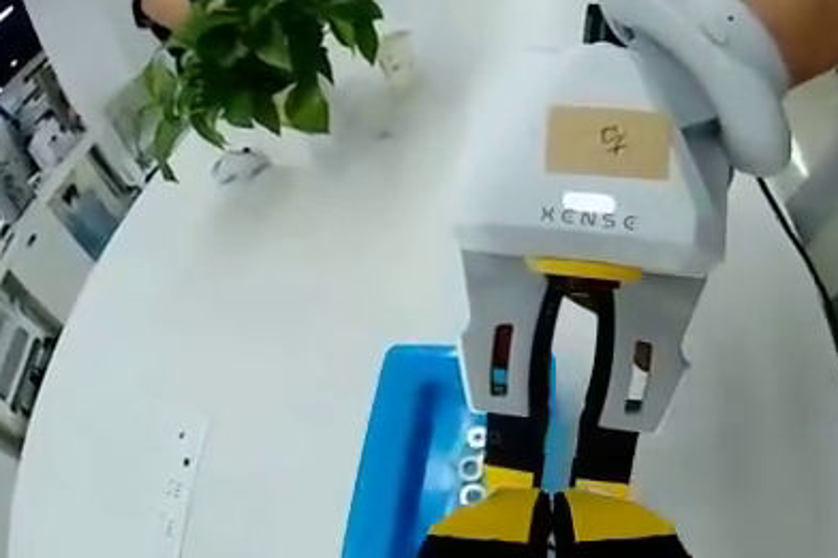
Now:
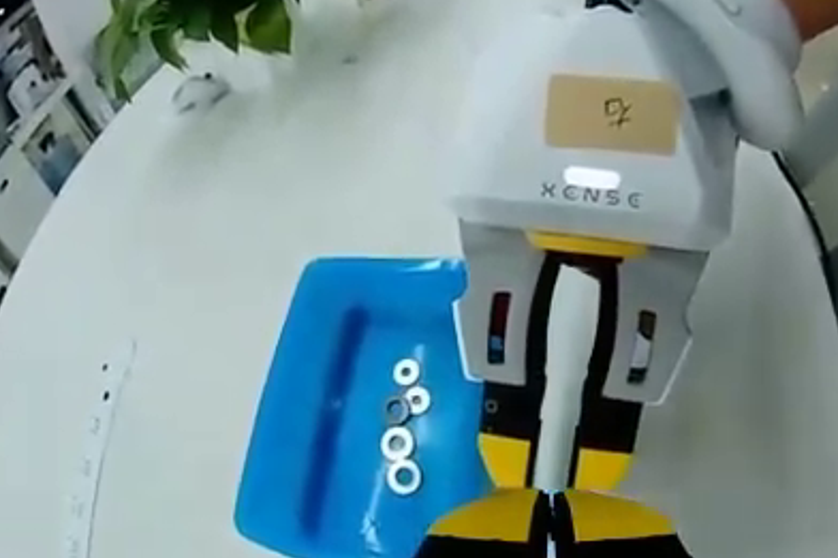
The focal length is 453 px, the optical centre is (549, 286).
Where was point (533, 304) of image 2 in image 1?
moved
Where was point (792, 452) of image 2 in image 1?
[799, 482]
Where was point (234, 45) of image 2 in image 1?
[276, 129]
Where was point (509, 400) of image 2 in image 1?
moved
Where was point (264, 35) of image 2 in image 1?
[303, 117]
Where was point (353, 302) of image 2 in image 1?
[425, 378]
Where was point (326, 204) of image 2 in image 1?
[383, 284]
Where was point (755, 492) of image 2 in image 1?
[769, 517]
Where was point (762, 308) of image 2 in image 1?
[772, 362]
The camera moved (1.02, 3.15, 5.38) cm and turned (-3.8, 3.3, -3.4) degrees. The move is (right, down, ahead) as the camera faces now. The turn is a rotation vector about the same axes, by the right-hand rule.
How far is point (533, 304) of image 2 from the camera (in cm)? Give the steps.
Same point in image 1: it moved, so can't triangulate
Estimated depth ≈ 16.2 cm
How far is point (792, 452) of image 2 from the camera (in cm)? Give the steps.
Same point in image 1: (799, 482)
Lens distortion: too large to triangulate
Estimated depth ≈ 22.2 cm
